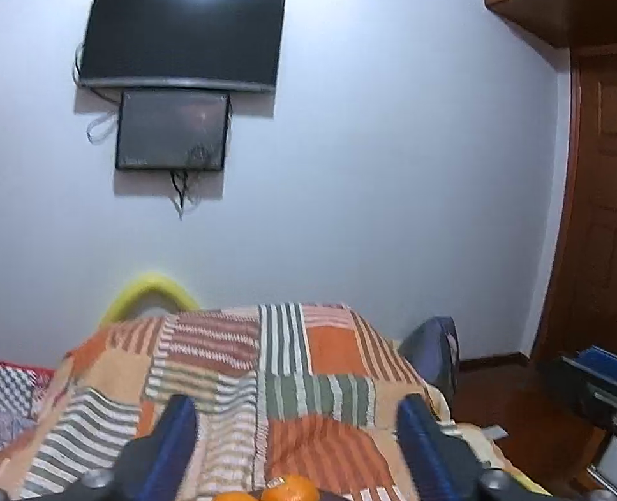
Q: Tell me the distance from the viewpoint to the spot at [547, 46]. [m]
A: 1.82 m.
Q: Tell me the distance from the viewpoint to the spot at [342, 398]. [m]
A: 0.64 m.
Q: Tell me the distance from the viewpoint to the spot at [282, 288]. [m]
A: 1.61 m.
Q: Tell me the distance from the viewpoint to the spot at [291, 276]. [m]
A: 1.61 m.
